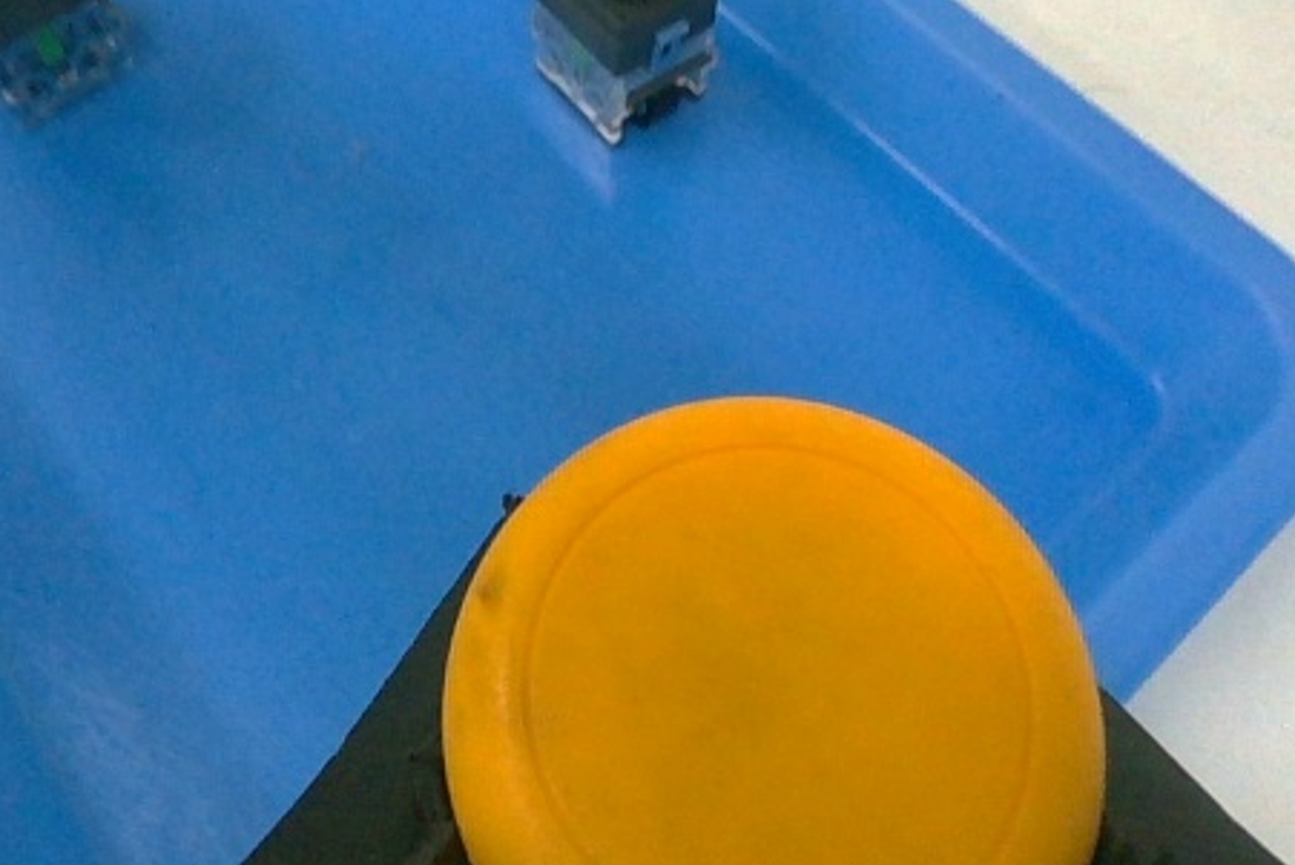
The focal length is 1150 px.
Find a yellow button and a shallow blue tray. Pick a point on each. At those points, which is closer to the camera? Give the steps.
Yellow button: at (773, 708), depth: about 6.5 cm
Shallow blue tray: at (96, 435), depth: about 22.7 cm
Compare the depths: 6.5 < 22.7
Closer: yellow button
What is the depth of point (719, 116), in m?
0.275
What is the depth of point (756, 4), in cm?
28.4
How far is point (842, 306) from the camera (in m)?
0.249
